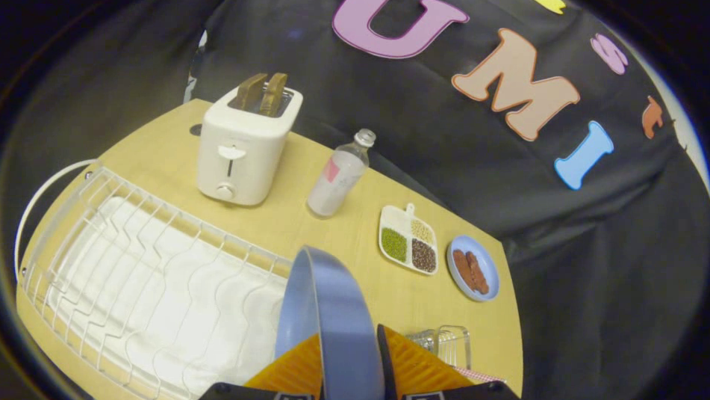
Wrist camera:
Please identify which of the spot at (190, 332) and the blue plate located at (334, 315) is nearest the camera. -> blue plate located at (334, 315)
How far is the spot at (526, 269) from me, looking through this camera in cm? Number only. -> 90.6
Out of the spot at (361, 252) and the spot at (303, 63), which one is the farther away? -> spot at (303, 63)
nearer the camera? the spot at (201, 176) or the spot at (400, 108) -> spot at (201, 176)
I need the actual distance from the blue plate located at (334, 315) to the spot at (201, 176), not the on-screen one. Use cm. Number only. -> 33.2
